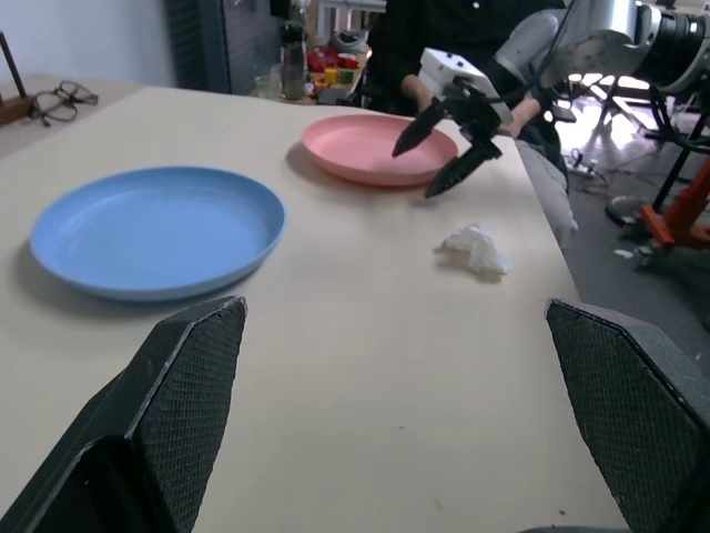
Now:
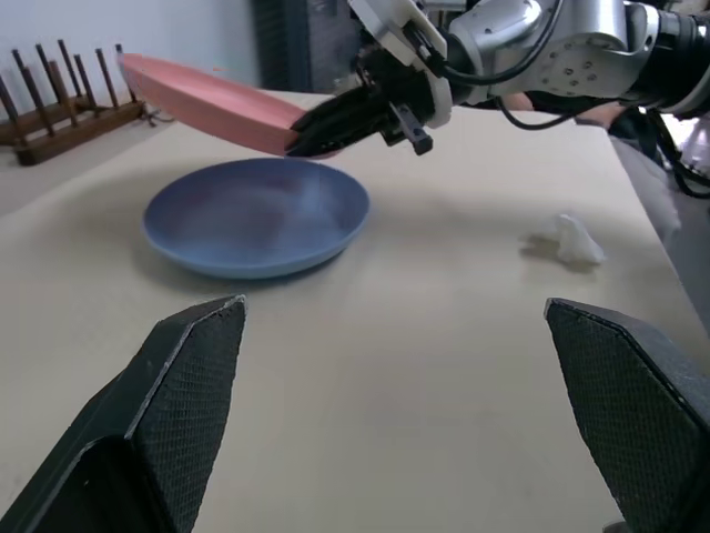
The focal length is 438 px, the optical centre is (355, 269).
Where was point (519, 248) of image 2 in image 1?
[432, 258]
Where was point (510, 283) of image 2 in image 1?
[425, 295]
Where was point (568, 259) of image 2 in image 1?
[478, 268]
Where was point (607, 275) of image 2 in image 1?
[513, 284]
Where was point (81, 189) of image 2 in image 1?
out of view
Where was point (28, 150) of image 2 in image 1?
out of view
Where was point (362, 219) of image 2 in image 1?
[278, 231]
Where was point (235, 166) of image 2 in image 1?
[141, 175]
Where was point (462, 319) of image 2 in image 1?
[378, 334]
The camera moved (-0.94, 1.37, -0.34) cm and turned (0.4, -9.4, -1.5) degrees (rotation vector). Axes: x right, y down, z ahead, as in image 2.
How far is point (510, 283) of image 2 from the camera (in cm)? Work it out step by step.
Same point in image 1: (425, 295)
Lens distortion: small
Without the rotation = (425, 295) rotated by (-0.4, 9.4, 1.5) degrees = (501, 302)
Shift in y = 302 − 283 = 19 px
Pixels from centre = 302 − 269 = 33 px
Depth = (focal length × move down − pixels from centre × move ahead) ÷ shift = (438 × 1.37 − 33 × (-0.34)) ÷ 19 = (600.06 − (-11.22)) ÷ 19 = 611.28 ÷ 19 = 32.2 cm
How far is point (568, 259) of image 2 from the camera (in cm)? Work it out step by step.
Same point in image 1: (478, 268)
Lens distortion: small
Without the rotation = (478, 268) rotated by (-0.4, 9.4, 1.5) degrees = (560, 276)
Shift in y = 276 − 259 = 17 px
Pixels from centre = 276 − 269 = 7 px
Depth = (focal length × move down − pixels from centre × move ahead) ÷ shift = (438 × 1.37 − 7 × (-0.34)) ÷ 17 = (600.06 − (-2.38)) ÷ 17 = 602.44 ÷ 17 = 35.4 cm
